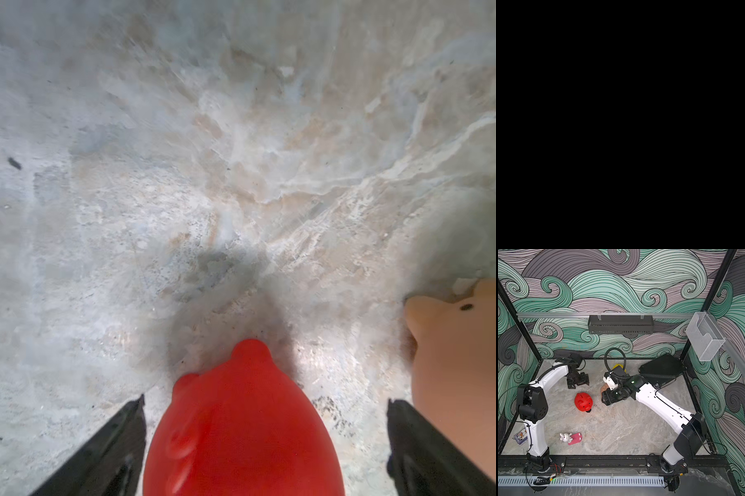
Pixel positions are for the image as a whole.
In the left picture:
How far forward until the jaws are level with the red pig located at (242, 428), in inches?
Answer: 0.8 inches
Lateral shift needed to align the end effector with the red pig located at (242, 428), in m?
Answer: Left: 0.010 metres
